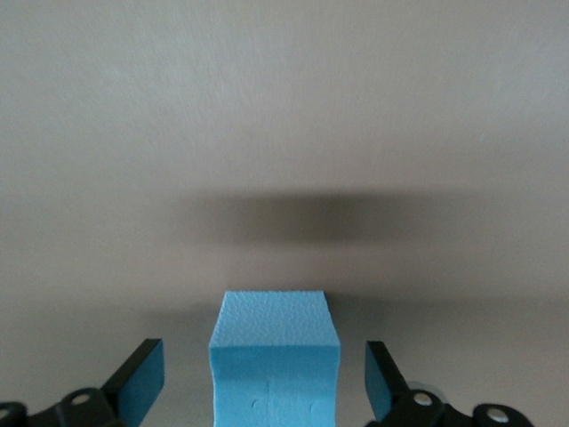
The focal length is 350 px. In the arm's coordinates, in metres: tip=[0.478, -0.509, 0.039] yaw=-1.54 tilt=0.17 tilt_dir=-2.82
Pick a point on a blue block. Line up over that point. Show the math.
Blue block: pixel (274, 365)
Going straight down, the gripper lands at: (265, 347)
Gap right in the picture ~ 0.004 m
Gap up in the picture ~ 0.002 m
Picture right, in the arm's axes = (cos(yaw), sin(yaw)) = (cos(-1.54), sin(-1.54)) = (0.031, -1.000)
Picture up, in the arm's axes = (-sin(yaw), cos(yaw)) = (1.000, 0.031)
Move = gap right * picture right + gap up * picture up = 0.004 * (0.031, -1.000) + 0.002 * (1.000, 0.031) = (0.002, -0.004) m
New position = tip + move = (0.478, -0.509) + (0.002, -0.004) = (0.480, -0.513) m
Length of the move = sqrt(0.002**2 + (-0.004)**2) = 0.004 m
Lined up before moving (within 0.02 m)? 0.004 < 0.02, so yes
